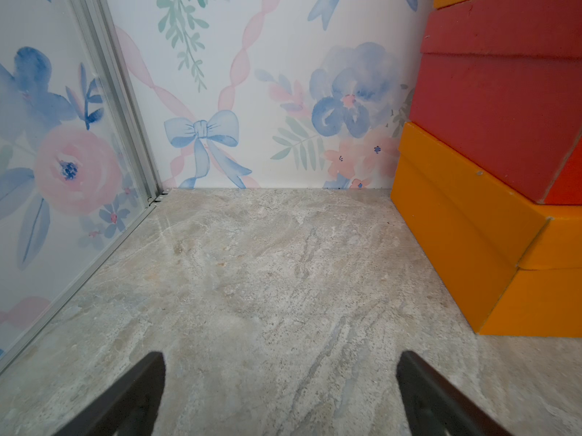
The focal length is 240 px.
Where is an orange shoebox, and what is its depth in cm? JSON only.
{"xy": [536, 268], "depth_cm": 17.3}
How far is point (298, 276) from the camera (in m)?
0.285
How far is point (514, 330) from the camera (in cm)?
21.3
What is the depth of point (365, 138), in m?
0.446
